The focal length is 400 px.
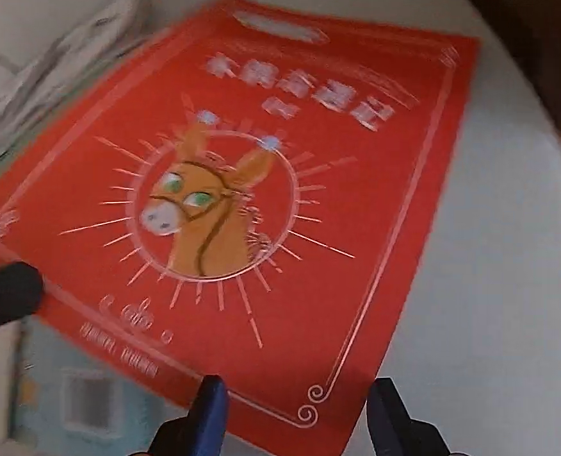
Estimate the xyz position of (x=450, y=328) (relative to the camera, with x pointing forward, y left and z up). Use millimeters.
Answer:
(145, -68, -39)

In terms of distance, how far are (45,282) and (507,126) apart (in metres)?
0.228

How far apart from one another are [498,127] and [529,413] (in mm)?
134

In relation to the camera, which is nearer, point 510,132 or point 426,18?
point 510,132

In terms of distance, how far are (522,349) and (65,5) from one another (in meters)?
0.585

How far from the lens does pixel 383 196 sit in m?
0.181

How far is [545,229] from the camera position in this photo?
147mm

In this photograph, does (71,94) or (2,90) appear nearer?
(71,94)

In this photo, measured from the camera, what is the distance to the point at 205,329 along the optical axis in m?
0.153

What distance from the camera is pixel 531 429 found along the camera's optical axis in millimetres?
116

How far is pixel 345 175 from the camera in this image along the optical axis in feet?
0.609

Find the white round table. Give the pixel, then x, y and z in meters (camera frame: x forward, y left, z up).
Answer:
(511, 281), at (0.144, -0.096, -0.020)

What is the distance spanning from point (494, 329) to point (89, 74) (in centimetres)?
33.6

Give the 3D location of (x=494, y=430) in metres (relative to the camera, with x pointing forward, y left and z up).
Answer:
(0.122, -0.083, -0.075)

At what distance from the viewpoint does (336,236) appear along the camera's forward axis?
0.176 m

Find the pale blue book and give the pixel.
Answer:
[83, 397]

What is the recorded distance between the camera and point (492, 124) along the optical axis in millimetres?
175

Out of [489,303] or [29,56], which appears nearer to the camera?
[489,303]

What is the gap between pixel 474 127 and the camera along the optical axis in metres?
0.177
